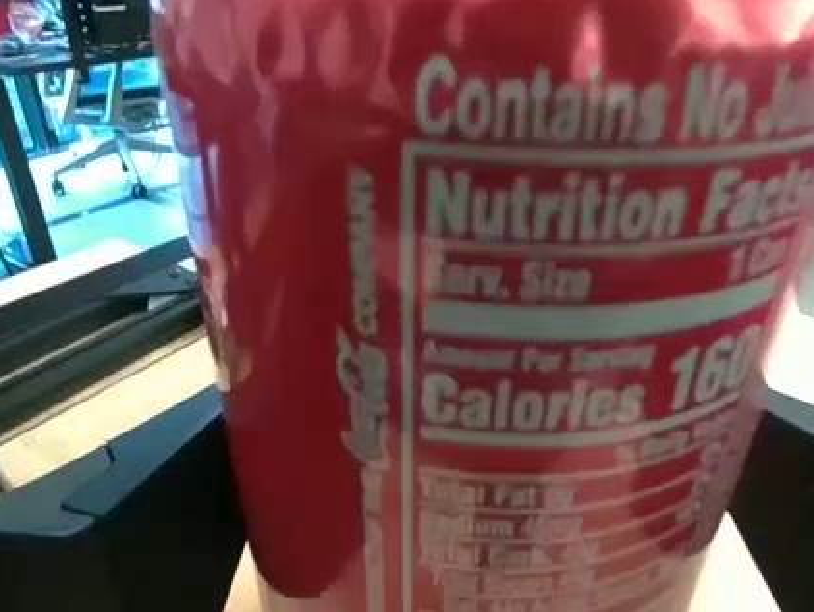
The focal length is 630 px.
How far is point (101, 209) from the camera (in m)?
2.625
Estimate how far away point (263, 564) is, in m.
0.082
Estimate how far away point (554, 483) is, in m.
0.061
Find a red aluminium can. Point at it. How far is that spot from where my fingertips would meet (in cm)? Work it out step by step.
Where the fingertips would meet: pixel (501, 390), depth ≈ 10.9 cm
Red aluminium can: pixel (515, 128), depth ≈ 4.6 cm
Ahead = object depth - fingertip depth = 4.6 - 10.9 = -6.3 cm
Right of the fingertips ≈ -0.5 cm
Down from the fingertips ≈ -3.0 cm
Distance = √(ahead² + right² + down²) = √((-6.3)² + (-0.5)² + (-3.0)²) = 7.0 cm
